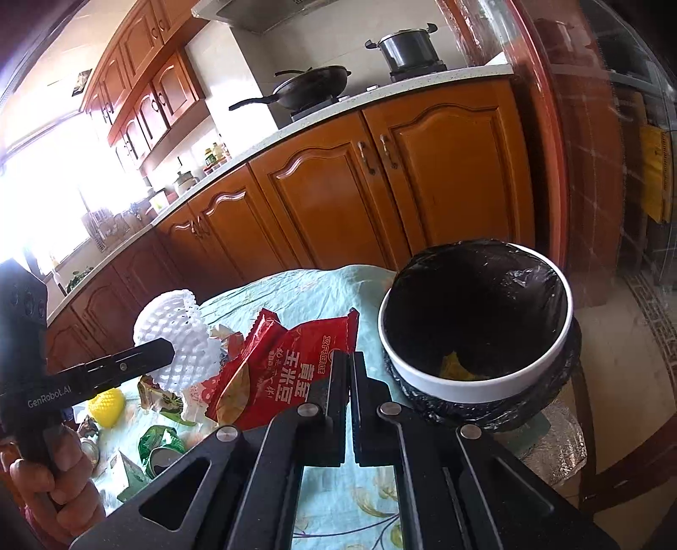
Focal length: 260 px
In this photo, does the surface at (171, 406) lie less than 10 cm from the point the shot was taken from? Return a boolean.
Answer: false
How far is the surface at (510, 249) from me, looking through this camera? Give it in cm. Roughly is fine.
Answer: Approximately 26 cm.
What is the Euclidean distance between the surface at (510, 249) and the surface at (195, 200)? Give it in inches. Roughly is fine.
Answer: Best guess: 48 in.
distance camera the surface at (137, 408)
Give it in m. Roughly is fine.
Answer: Around 0.34 m.
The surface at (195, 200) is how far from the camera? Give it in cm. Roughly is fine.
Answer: Approximately 102 cm.
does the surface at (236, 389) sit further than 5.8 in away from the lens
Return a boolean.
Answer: false
